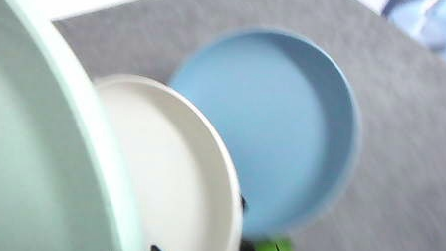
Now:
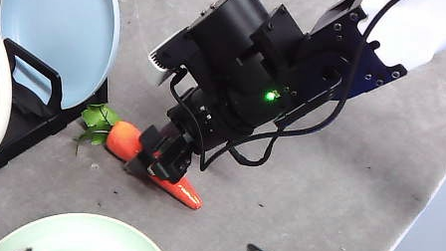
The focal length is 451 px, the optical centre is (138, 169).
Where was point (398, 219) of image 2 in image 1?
out of view
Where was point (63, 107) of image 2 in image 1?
hidden
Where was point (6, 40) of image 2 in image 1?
hidden
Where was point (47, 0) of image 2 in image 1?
[234, 95]
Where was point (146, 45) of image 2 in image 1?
hidden
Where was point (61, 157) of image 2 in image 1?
out of view
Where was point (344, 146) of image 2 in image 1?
out of view
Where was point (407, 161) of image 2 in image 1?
out of view
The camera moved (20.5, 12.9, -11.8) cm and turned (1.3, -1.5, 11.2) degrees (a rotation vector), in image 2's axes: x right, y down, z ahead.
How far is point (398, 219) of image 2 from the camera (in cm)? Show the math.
In image 1: out of view, so can't triangulate
Depth by eye ≈ 49.7 cm
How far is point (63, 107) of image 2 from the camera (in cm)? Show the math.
In image 1: hidden, so can't triangulate
Depth by eye ≈ 55.2 cm
